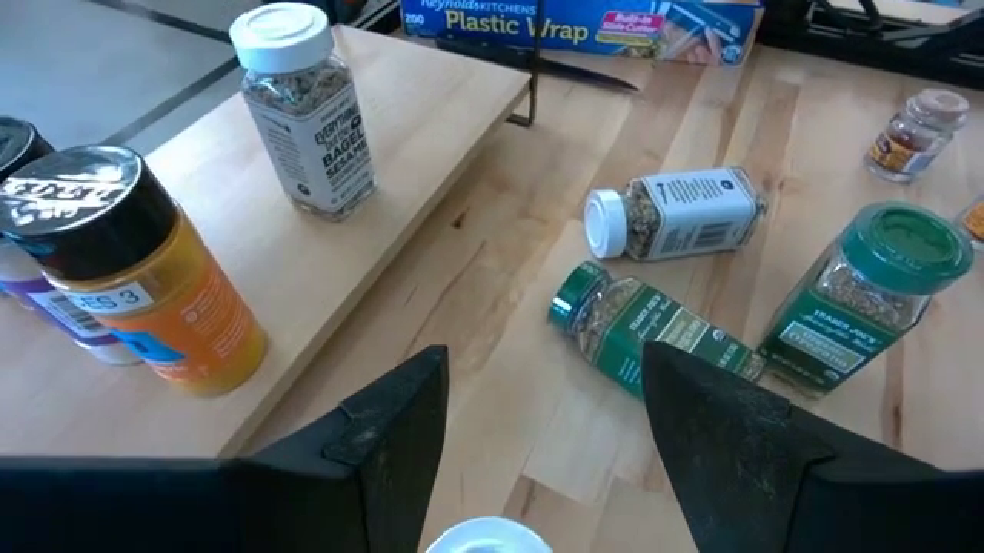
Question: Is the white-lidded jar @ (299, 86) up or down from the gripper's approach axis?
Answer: up

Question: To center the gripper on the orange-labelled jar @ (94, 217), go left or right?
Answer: left

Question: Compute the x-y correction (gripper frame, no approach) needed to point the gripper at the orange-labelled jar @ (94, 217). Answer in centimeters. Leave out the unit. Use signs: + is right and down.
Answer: [-13.1, -2.3]

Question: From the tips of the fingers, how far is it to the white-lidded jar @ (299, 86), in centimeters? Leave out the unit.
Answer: 19.4

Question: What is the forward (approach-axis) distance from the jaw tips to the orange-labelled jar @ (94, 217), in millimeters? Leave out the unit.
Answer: 49

